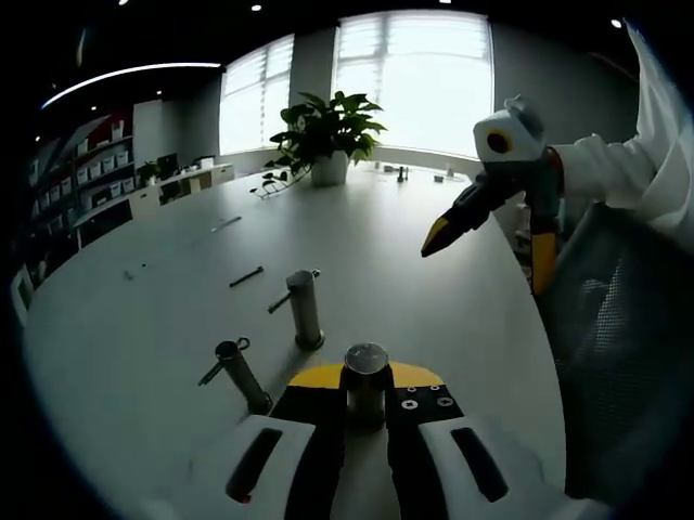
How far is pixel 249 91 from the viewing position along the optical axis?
97.84 inches

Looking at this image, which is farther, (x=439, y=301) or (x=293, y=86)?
(x=293, y=86)

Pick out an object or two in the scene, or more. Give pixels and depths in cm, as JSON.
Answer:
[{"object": "gripped metal pin", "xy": [367, 360], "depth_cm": 9.9}]

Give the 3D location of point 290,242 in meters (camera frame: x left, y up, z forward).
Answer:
(0.117, 0.038, 0.360)

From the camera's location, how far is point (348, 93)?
6.769 ft

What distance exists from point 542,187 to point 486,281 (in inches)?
6.15

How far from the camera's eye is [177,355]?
14.8 centimetres

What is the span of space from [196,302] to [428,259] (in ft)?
1.04

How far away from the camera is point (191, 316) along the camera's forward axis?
194mm

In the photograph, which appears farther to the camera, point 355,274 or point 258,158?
point 258,158

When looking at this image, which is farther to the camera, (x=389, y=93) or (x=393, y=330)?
(x=389, y=93)

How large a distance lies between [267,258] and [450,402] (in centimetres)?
30.0

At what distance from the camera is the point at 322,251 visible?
0.33 meters

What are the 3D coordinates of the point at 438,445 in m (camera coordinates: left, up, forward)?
(-0.021, -0.050, 0.046)

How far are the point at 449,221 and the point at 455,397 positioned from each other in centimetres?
17.8

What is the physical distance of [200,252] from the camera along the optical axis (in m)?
0.32

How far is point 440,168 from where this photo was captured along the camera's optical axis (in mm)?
2075

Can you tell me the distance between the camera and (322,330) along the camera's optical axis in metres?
0.20
